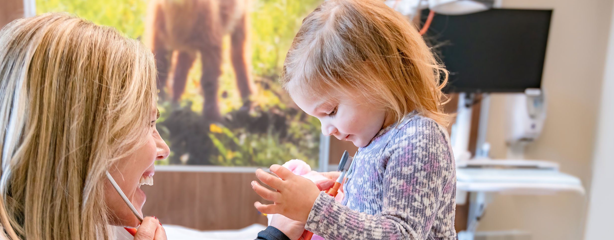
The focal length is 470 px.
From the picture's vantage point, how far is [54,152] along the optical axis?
666 millimetres

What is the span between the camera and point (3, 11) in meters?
2.13

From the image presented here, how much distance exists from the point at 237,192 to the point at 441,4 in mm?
1326

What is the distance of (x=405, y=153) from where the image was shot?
2.87ft

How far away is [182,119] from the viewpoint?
2.31 meters

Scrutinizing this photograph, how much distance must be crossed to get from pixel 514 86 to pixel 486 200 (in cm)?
52

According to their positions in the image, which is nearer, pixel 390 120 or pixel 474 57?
pixel 390 120

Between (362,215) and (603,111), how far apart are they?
1.89 meters

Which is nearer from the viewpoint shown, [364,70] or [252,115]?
[364,70]

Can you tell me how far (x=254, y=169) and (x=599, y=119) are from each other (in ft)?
5.56

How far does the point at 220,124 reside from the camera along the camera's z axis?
234 centimetres

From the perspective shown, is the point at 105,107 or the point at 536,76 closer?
the point at 105,107

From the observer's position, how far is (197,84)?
7.47 ft

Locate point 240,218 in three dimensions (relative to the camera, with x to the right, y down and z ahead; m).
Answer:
(-0.33, 0.50, 2.39)

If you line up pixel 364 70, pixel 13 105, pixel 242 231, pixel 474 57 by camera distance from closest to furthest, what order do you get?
pixel 13 105 < pixel 364 70 < pixel 242 231 < pixel 474 57

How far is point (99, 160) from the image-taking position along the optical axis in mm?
687

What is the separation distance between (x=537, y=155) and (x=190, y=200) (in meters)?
1.76

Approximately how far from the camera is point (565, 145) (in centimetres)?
232

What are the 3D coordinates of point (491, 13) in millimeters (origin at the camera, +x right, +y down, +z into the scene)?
(771, -440, 1948)

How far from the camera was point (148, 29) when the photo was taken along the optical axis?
2209 millimetres

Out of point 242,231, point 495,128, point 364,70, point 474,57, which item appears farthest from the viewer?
point 495,128

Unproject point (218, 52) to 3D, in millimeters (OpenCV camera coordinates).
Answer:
(-414, -316, 2262)

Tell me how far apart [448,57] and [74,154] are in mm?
1637
